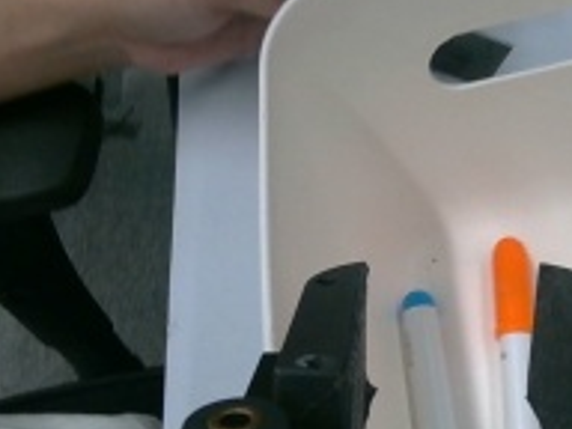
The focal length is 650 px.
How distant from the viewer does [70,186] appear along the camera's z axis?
0.359m

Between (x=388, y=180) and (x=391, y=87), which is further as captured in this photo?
(x=388, y=180)

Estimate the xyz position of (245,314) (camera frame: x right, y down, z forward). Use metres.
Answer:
(-0.018, 0.047, 0.309)

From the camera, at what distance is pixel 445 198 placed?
0.925 feet

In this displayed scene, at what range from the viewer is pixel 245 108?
1.247ft

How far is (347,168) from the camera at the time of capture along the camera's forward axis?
230 mm

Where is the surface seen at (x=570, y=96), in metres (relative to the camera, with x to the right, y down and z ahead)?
(0.108, -0.045, 0.236)

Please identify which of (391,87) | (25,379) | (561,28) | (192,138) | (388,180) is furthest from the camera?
(25,379)

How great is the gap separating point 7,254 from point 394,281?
0.288m

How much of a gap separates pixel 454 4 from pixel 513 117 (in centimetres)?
6.0

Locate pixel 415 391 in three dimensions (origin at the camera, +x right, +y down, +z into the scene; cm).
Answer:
(5.1, 6.9, 24.3)

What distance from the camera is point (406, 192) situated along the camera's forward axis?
0.886ft

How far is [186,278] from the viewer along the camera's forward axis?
1.086ft

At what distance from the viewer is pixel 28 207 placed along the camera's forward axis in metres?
0.356

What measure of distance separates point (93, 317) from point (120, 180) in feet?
2.693

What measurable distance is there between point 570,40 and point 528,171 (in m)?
0.109

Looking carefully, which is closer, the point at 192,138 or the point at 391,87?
the point at 391,87

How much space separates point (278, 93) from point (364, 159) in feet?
0.220

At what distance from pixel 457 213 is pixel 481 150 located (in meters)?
0.038

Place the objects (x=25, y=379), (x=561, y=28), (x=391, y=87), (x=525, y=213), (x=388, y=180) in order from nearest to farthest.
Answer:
(x=391, y=87), (x=388, y=180), (x=525, y=213), (x=561, y=28), (x=25, y=379)

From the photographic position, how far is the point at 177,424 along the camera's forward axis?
29.2 centimetres

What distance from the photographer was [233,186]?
35.3 cm

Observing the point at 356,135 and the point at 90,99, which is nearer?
the point at 356,135
